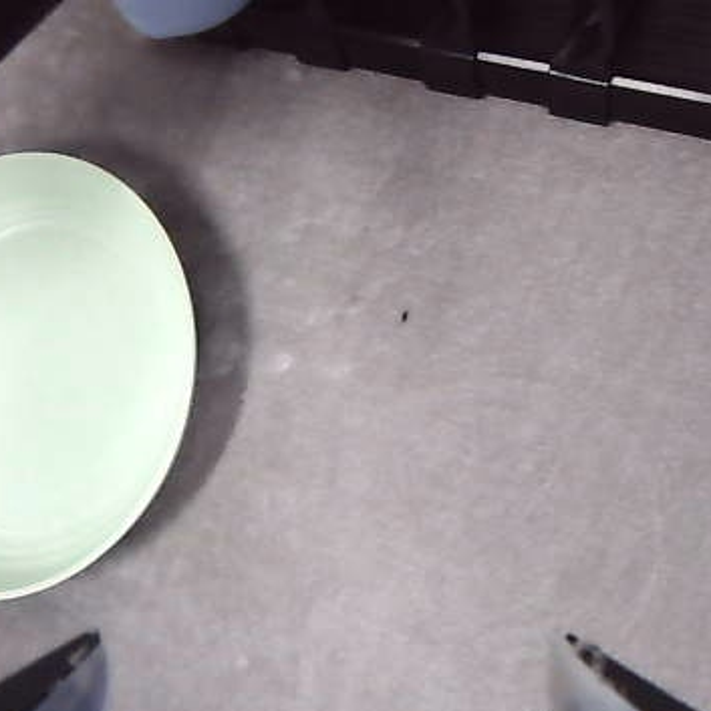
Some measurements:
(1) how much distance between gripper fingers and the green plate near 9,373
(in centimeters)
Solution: 35.5 cm.
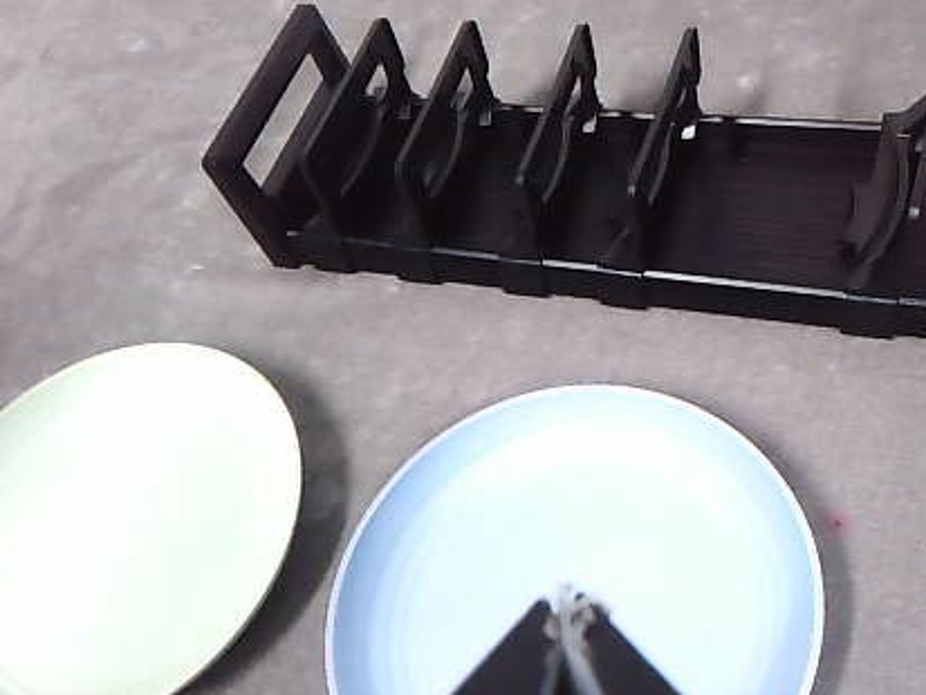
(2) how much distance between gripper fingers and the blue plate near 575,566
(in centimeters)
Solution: 31.3 cm.
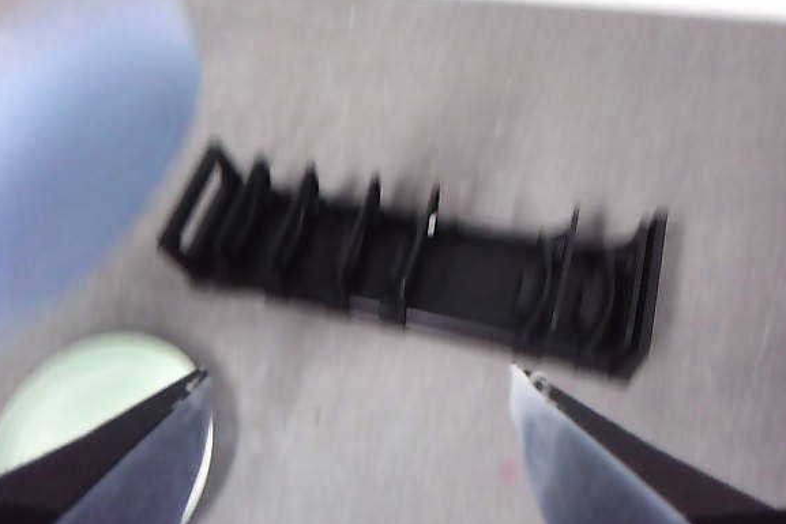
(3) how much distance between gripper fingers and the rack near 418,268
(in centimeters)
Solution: 43.7 cm.
